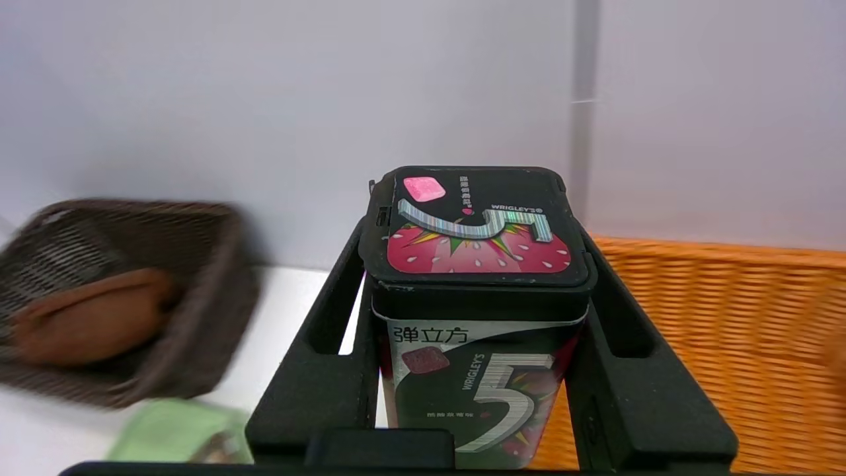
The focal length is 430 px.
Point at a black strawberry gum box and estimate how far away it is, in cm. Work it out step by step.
Position in the image: (480, 266)
Endpoints: (377, 316), (583, 318)
Apparent span = √((583 − 377)² + (318 − 316)²) = 206 px
Physical span ≈ 4.1 cm
Depth = focal length × physical span / apparent span = 430 × 4.1 / 206 = 8.6 cm
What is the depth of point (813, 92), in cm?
20.6
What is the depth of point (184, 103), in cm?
32.5
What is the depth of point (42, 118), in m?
0.389
